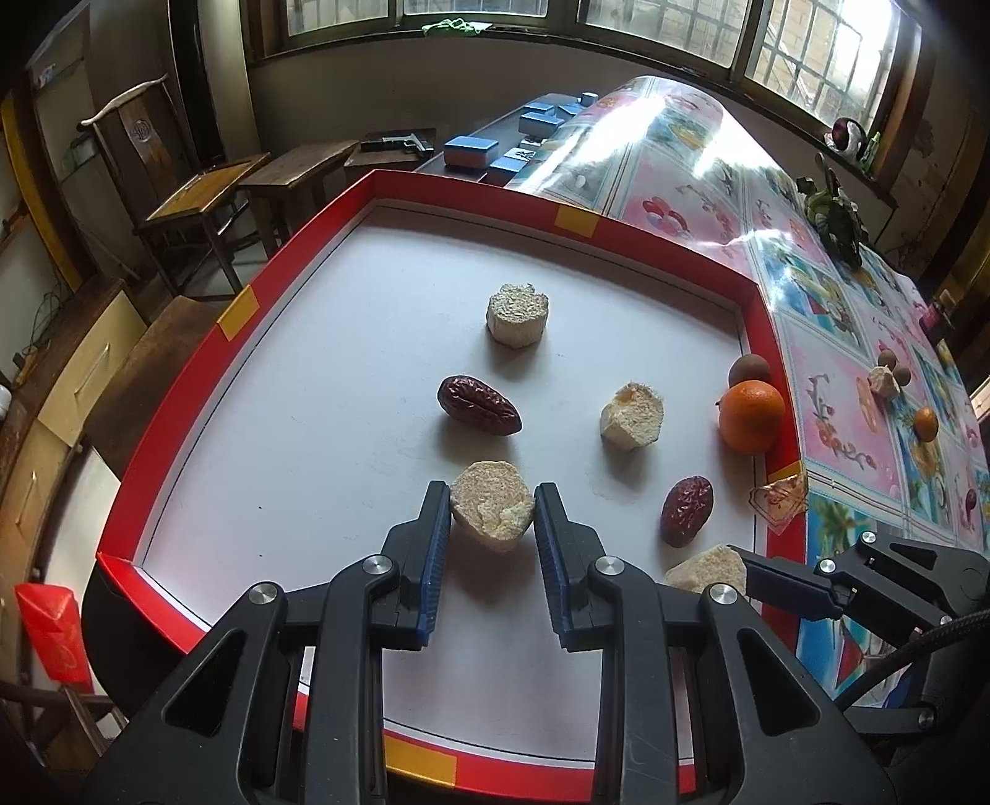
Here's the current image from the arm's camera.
(1) If this photo were cropped to just its left half, would most of the red-rimmed white tray @ column 248, row 298 survive the crop?
Solution: yes
(2) A speaker who always confuses left and right asks for 'the right one' of the brown round fruit @ column 749, row 370 and the beige chunk in this picture. Which do they actually want, the beige chunk or the brown round fruit @ column 749, row 370?
Solution: the beige chunk
(3) Which way would a fan aimed from the beige chunk at the brown round fruit @ column 749, row 370 push the air, right or left as seen by the camera?
Solution: right
